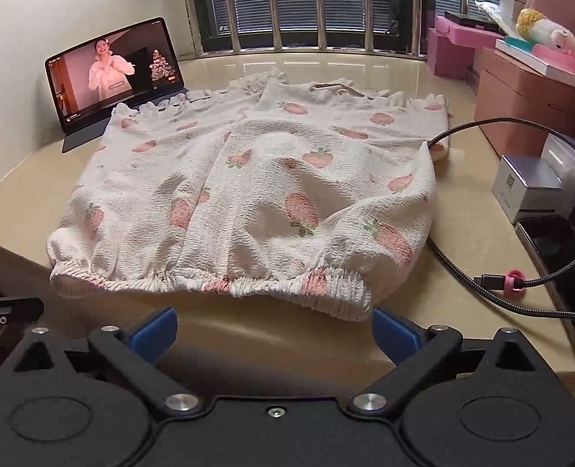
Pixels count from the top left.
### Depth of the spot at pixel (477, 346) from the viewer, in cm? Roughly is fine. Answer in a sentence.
From where the picture was taken, the spot at pixel (477, 346) is about 8 cm away.

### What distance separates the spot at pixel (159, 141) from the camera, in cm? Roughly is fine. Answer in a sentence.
The spot at pixel (159, 141) lies at roughly 42 cm from the camera.

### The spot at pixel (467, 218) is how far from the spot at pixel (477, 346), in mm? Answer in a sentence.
The vector from the spot at pixel (477, 346) to the spot at pixel (467, 218) has a length of 238 mm.

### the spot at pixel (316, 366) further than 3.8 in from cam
Yes.

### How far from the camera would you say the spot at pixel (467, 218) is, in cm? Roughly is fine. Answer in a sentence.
The spot at pixel (467, 218) has a depth from the camera of 28 cm.

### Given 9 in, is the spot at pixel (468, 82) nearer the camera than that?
No.

